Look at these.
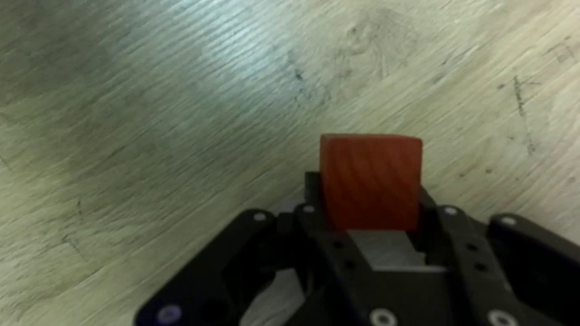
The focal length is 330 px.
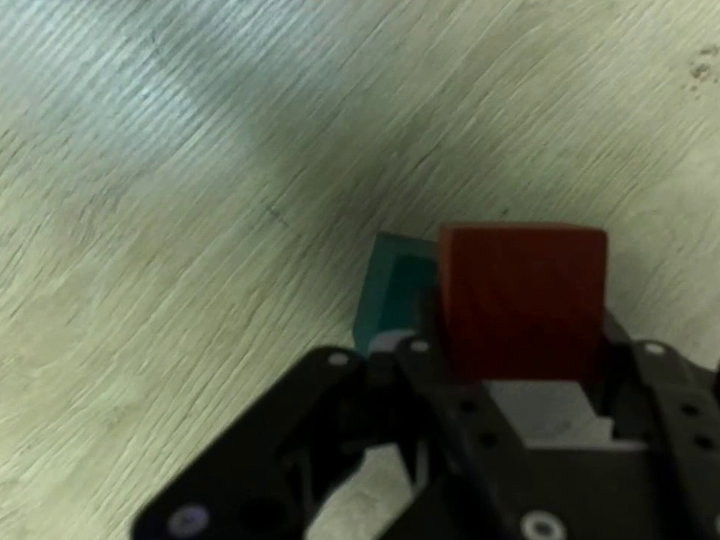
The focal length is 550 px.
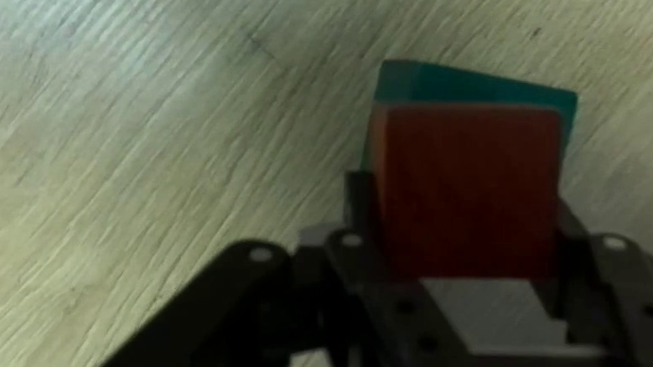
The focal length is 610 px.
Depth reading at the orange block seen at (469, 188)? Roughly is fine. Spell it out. One hundred forty-two millimetres
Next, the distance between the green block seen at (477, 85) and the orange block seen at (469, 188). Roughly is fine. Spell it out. Sixty-two millimetres
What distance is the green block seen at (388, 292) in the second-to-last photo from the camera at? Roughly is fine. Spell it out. Two hundred eight millimetres
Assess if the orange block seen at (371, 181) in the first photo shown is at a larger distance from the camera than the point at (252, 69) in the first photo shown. No
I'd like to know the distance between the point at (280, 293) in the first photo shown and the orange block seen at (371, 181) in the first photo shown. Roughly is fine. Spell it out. Eighty-seven millimetres
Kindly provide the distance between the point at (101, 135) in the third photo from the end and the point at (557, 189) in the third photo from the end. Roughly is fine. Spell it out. Two hundred forty-five millimetres
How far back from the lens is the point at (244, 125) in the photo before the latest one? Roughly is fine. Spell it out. Two hundred twenty-five millimetres
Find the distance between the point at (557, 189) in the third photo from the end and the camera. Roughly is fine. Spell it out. One hundred eighty-seven millimetres
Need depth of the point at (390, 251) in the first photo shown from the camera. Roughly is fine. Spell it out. One hundred eighty-four millimetres
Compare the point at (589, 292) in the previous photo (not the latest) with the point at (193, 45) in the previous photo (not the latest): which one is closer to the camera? The point at (589, 292) in the previous photo (not the latest)
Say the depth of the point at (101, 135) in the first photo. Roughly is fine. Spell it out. One hundred sixty-three millimetres
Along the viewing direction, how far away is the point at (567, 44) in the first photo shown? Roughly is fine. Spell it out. One hundred seventy-seven millimetres
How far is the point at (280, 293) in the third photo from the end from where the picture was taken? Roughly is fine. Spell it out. One hundred eighty-one millimetres
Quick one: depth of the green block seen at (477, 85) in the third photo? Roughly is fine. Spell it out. One hundred ninety-three millimetres
